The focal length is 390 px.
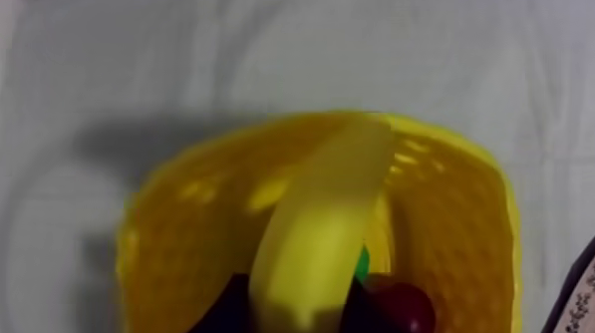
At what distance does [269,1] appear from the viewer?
31.2cm

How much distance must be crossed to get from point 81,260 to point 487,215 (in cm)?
31.0

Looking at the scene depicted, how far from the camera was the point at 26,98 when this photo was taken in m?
0.315

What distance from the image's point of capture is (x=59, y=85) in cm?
31.3

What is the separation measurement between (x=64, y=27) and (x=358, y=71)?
0.964ft

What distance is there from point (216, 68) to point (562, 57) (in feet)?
1.033

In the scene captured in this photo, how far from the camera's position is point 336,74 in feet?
0.974

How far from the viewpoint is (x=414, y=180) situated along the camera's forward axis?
224 millimetres

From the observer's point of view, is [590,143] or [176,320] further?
[590,143]

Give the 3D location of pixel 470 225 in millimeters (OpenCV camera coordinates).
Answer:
(96, 32, 196)

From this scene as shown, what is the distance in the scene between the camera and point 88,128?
305 mm

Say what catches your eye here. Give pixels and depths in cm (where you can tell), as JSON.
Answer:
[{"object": "small red fruit", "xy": [408, 309], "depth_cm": 22.1}, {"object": "banana", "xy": [322, 225]}]

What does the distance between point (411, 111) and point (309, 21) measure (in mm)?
111

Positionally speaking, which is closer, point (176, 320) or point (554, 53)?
point (176, 320)

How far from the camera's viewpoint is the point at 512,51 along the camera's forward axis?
11.47 inches

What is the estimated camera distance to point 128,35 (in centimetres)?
31.5

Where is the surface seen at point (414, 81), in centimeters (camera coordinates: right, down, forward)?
(9.3, -6.8, 29.2)

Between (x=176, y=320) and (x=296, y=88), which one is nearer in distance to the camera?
(x=176, y=320)
